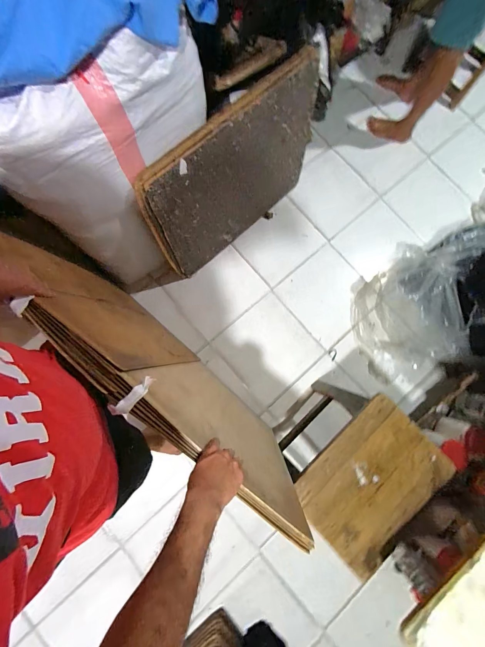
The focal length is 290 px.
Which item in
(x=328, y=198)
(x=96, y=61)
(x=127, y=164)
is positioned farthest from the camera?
(x=328, y=198)

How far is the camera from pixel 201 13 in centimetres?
66.2

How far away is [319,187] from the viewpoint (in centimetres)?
157.9

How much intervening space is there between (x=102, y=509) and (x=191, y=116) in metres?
0.956

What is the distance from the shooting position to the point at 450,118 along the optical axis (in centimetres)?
170.6

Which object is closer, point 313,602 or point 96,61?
point 96,61

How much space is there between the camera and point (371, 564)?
2.345 feet

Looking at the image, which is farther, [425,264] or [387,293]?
[387,293]

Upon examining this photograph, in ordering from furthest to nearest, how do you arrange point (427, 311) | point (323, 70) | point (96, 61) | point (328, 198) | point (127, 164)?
point (328, 198) > point (427, 311) > point (323, 70) > point (127, 164) > point (96, 61)

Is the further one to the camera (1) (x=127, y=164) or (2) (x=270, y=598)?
(2) (x=270, y=598)

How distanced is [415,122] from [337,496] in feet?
6.315

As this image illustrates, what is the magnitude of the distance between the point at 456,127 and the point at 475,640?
86.89 inches

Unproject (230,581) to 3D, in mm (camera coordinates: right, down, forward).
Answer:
(-48, 1051, 1189)

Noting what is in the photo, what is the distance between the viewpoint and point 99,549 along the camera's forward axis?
3.849 ft

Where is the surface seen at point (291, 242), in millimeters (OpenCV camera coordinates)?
(252, -417, 1502)

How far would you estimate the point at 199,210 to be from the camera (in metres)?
1.107

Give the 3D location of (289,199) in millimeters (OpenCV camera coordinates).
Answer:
(250, -659, 1550)

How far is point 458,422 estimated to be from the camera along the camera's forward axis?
112.3 cm

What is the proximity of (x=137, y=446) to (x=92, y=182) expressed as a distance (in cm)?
75.5

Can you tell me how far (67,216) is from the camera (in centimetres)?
80.5

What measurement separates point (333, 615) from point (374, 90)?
255.0 cm

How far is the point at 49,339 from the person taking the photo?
0.548 metres

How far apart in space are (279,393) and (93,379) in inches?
36.69
